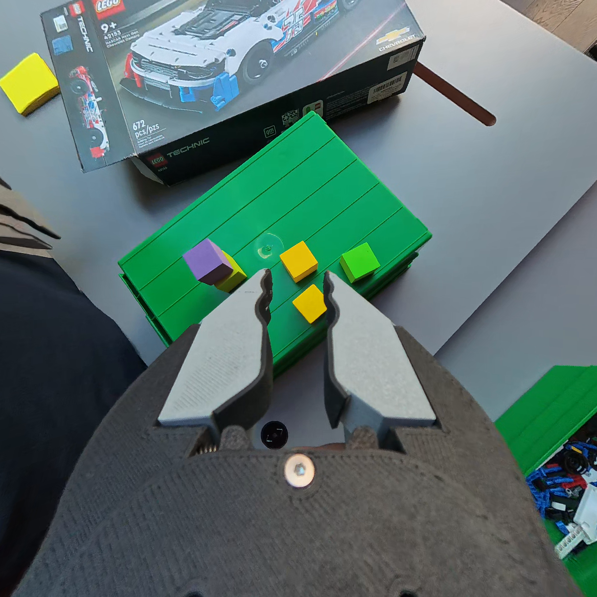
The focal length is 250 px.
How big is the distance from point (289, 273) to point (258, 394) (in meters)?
0.173

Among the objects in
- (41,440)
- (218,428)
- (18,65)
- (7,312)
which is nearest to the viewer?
(218,428)

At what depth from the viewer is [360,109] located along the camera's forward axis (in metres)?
0.379

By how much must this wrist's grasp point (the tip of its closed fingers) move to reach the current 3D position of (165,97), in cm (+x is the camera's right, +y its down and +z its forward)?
(-16.9, -24.4, 16.8)

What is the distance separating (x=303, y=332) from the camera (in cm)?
23.8

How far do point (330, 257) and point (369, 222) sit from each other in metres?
0.053

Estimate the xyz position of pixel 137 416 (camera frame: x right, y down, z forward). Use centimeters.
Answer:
(-4.1, 3.0, 6.3)

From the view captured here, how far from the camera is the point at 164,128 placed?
0.314 meters

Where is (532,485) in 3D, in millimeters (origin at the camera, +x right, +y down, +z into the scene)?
(320, 256, 343)

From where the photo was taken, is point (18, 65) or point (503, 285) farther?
point (18, 65)

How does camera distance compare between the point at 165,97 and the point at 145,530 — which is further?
the point at 165,97

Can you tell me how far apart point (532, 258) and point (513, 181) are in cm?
12.5

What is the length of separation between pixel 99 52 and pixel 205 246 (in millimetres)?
366

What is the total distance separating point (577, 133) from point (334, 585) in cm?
56.7

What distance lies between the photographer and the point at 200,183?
37.9cm

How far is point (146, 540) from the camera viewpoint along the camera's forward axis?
0.041m

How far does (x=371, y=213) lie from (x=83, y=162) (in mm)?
355

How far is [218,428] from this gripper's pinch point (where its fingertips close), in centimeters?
10.3

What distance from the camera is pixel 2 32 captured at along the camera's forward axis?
43.9 centimetres

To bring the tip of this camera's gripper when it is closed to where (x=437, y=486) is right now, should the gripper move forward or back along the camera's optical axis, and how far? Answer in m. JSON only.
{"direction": "back", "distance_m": 0.105}

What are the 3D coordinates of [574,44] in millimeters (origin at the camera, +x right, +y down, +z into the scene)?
(1261, -1160, 1143)

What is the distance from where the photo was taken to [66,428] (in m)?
0.245

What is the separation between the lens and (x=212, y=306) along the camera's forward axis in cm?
24.7

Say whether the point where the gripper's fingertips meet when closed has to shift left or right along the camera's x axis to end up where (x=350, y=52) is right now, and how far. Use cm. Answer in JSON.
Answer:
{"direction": "right", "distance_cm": 6.5}

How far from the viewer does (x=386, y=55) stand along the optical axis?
0.305 m

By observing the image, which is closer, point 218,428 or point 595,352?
point 218,428

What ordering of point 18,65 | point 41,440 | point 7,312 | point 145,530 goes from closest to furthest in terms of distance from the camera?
point 145,530, point 41,440, point 7,312, point 18,65
